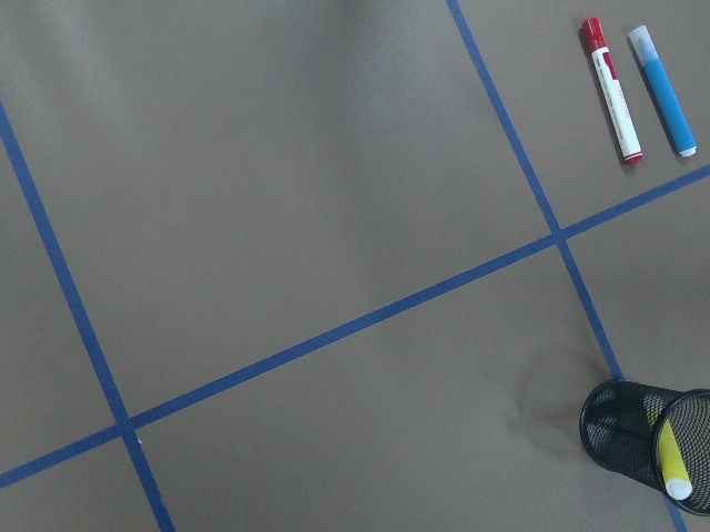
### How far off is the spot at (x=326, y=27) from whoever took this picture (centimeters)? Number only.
45.6

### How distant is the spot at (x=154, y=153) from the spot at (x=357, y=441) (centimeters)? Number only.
29.1

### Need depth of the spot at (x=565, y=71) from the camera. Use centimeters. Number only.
48.9

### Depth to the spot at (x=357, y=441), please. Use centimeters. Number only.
42.7

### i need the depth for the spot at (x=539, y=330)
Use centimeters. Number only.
46.1

